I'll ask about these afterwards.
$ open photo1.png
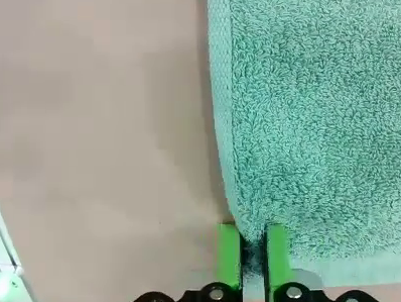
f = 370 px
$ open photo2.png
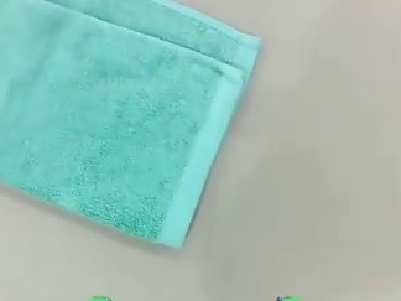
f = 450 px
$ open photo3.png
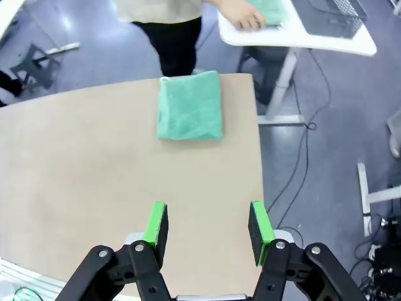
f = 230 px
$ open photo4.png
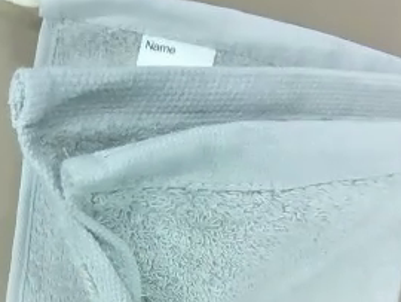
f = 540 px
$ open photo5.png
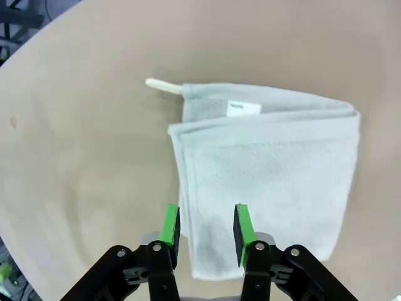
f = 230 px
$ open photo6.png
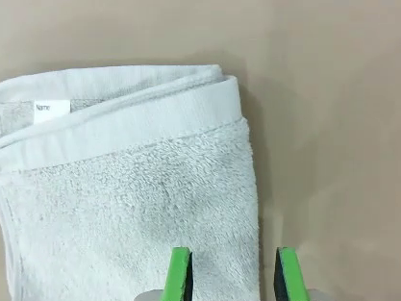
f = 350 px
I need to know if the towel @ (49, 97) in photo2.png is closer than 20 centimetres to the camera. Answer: no
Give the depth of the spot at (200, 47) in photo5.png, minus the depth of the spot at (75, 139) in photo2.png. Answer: -15.0 centimetres
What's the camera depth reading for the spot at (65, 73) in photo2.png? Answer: approx. 35.1 centimetres
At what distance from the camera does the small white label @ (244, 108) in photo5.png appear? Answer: approx. 20.7 centimetres
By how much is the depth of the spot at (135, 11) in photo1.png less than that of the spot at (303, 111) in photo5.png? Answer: 7.6 centimetres
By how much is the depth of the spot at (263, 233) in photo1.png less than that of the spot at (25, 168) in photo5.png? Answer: 13.9 centimetres
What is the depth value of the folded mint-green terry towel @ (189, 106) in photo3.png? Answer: approx. 59.6 centimetres
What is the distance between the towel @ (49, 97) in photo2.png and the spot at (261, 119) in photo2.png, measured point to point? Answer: approx. 17.4 centimetres
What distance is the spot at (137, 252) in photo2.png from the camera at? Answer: approx. 35.8 centimetres
